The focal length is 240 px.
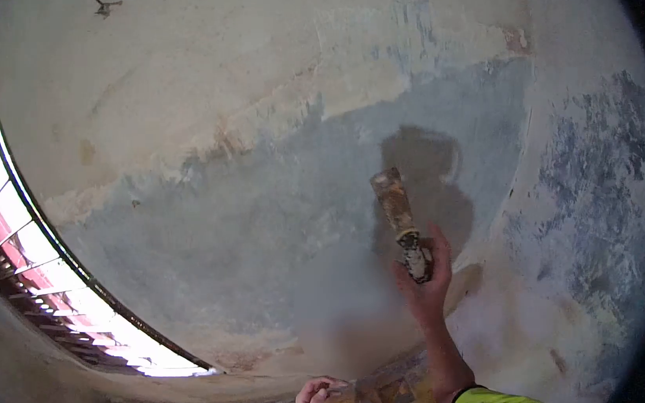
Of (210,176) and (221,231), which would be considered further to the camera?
(221,231)

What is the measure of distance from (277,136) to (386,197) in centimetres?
15.1

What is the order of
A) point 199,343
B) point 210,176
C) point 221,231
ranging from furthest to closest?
point 199,343 → point 221,231 → point 210,176

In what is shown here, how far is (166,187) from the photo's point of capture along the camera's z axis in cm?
24.9

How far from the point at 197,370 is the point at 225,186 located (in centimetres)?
87.2

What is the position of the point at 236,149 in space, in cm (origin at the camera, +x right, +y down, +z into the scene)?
(-9.6, -5.8, 25.6)

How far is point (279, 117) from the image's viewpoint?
0.828 feet

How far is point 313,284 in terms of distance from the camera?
1.489ft

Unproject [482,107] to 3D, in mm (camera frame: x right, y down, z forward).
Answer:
(284, -159, 332)

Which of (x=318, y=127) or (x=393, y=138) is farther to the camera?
(x=393, y=138)

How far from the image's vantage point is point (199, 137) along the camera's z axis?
0.766 ft

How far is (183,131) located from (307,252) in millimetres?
266

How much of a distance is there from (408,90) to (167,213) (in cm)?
35.4

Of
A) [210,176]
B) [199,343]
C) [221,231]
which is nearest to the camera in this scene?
[210,176]

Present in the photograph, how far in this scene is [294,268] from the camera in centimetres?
40.8

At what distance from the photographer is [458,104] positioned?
314 millimetres

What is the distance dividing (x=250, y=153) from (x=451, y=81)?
0.301m

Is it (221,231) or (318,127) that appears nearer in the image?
(318,127)

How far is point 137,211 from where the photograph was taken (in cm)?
25.1

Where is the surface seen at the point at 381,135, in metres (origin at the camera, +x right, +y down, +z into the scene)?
(0.079, -0.086, 0.307)

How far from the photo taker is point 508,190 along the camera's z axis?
514 mm

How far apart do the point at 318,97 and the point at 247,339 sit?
585mm

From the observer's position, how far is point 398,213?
299mm
